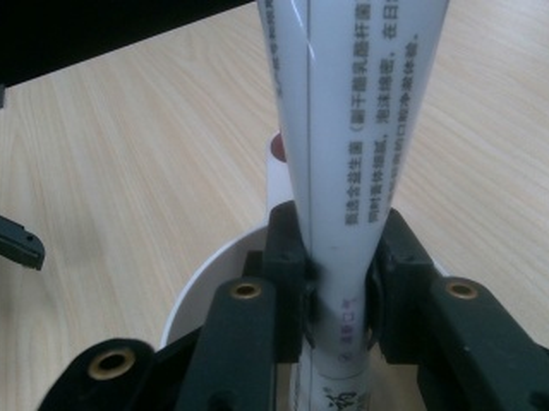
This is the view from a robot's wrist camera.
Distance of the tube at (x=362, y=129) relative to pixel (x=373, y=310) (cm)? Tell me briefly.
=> Just about 4.4 cm.
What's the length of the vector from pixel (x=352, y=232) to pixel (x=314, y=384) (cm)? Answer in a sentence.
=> The distance is about 4.4 cm.
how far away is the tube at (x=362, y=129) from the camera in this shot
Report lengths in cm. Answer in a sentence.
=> I'd estimate 5.8 cm.
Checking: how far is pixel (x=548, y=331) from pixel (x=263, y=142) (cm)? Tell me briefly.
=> Roughly 20.8 cm.
